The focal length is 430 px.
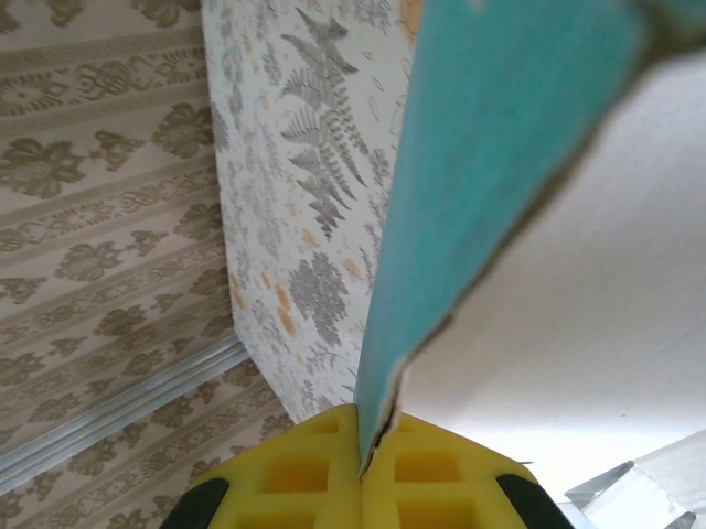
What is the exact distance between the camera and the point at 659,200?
0.416 ft

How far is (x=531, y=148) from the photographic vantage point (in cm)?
13.3

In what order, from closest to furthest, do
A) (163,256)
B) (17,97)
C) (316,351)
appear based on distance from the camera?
(17,97)
(316,351)
(163,256)

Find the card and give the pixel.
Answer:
(496, 165)

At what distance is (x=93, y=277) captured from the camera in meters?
0.514

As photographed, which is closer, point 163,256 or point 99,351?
point 163,256

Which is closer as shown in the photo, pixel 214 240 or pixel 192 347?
pixel 214 240

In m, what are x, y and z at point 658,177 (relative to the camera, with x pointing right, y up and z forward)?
(0.089, 0.025, 0.125)

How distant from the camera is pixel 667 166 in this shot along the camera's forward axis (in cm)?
12.4

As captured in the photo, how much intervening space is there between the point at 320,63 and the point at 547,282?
0.188 meters

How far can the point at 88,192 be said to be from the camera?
428 millimetres

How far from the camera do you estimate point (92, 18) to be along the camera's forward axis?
1.062 feet

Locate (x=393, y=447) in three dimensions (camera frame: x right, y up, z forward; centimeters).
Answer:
(0.6, -3.1, 7.1)

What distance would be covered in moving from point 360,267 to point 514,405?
17.2 centimetres

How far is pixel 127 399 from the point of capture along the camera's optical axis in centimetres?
74.0

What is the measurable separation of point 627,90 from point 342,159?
17.7cm

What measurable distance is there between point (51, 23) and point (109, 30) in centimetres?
3.9

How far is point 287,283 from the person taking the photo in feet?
1.502
